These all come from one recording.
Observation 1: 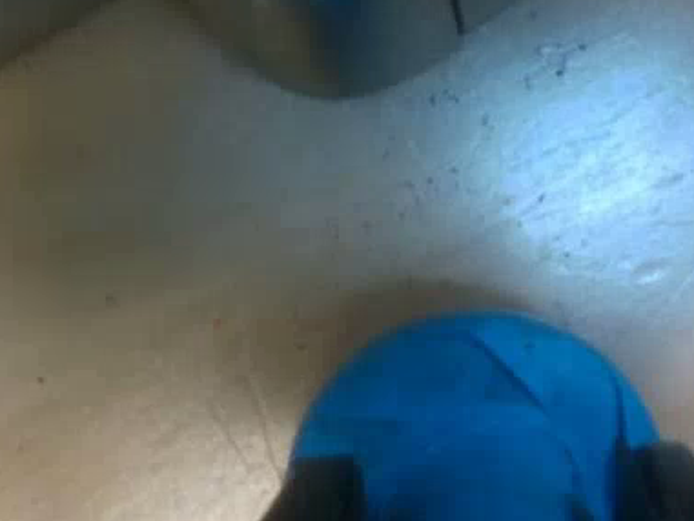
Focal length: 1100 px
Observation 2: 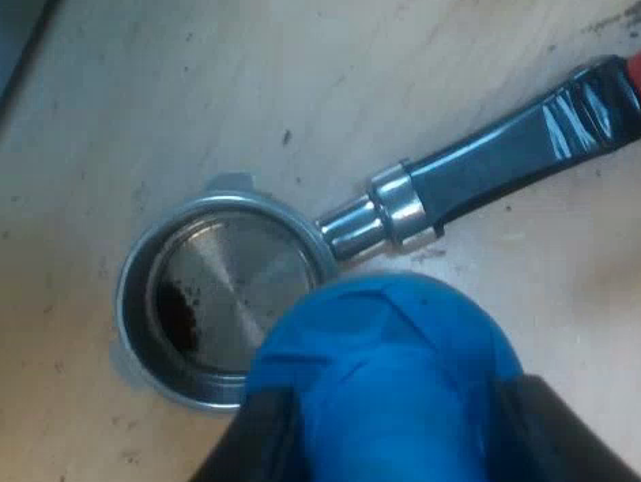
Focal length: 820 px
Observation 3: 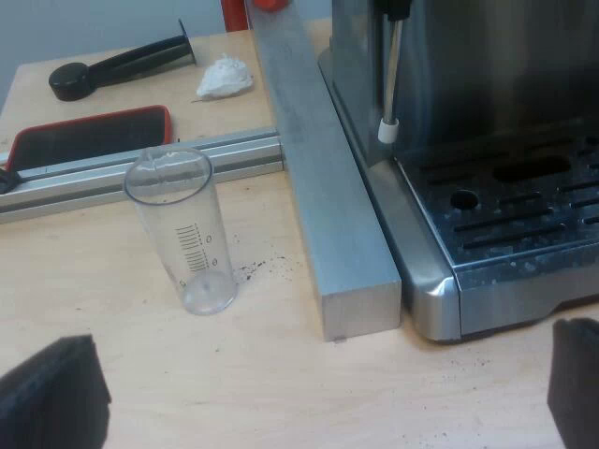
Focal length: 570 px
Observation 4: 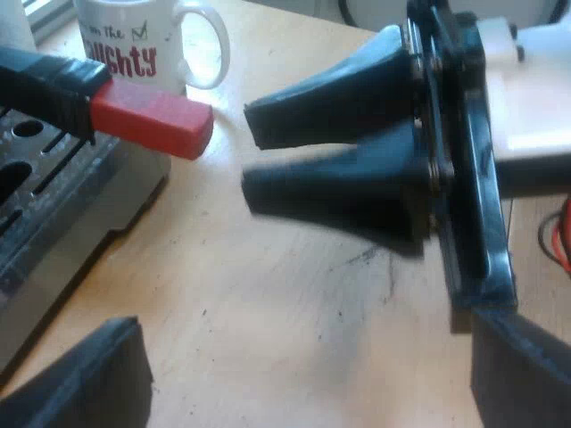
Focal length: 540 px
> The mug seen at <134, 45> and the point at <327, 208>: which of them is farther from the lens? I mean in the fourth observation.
The mug seen at <134, 45>
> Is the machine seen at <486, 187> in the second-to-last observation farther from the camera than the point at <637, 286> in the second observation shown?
Yes
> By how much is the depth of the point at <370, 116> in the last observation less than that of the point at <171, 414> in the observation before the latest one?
0.111 metres
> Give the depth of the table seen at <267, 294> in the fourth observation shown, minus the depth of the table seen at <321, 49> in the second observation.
0.088 metres
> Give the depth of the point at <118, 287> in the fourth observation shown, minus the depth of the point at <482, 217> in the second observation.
0.084 metres
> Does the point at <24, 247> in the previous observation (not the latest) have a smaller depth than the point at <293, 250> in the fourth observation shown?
No
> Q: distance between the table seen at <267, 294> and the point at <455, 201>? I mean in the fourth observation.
Approx. 0.191 metres
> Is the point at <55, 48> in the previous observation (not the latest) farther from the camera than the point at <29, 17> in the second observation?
Yes
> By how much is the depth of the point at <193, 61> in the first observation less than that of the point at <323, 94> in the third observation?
0.342 metres
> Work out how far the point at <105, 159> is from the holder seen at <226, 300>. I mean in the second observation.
Approx. 0.058 metres
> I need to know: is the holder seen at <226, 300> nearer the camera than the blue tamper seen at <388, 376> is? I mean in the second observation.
No
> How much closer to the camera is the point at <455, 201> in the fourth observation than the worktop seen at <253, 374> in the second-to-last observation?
0.189 metres
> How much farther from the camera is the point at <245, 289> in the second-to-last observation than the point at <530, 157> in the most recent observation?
0.238 metres
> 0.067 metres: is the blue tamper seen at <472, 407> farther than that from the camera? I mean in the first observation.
Yes
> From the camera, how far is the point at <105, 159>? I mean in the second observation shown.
Approx. 0.253 metres
